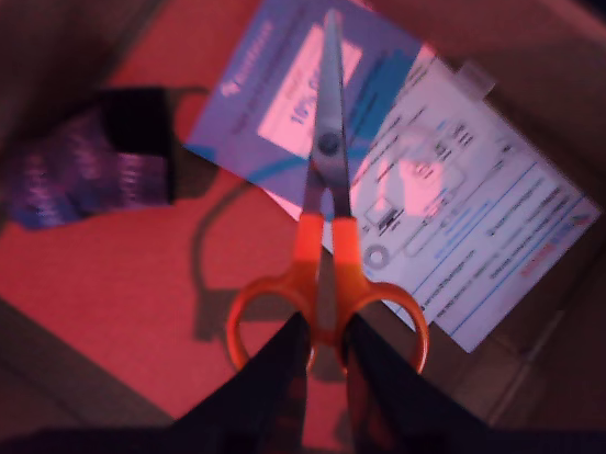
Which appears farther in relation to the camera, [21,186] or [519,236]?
[519,236]

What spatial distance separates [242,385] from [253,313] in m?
0.103

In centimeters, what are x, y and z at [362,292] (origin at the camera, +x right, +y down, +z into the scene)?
(1.5, 1.6, 12.2)

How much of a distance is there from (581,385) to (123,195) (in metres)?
0.160

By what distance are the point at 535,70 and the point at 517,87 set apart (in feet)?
0.053

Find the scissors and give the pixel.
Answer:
(328, 235)

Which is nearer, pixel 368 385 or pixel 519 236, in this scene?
pixel 368 385

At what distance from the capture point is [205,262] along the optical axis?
0.195m

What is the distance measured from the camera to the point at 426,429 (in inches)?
3.03

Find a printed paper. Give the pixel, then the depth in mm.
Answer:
(442, 212), 194 mm

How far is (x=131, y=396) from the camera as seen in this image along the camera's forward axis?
7.67 inches

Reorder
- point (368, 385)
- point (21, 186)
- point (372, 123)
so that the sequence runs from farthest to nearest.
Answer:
point (372, 123) > point (21, 186) > point (368, 385)

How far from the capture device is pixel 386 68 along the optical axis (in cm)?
19.3

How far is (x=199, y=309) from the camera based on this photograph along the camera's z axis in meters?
0.195

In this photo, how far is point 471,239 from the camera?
19.4cm

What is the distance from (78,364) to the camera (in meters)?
0.195

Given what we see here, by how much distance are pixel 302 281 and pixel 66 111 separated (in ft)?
0.405

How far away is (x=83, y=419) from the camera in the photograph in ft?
0.640

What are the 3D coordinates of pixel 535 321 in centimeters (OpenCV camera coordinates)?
(9.1, 3.7, 19.4)
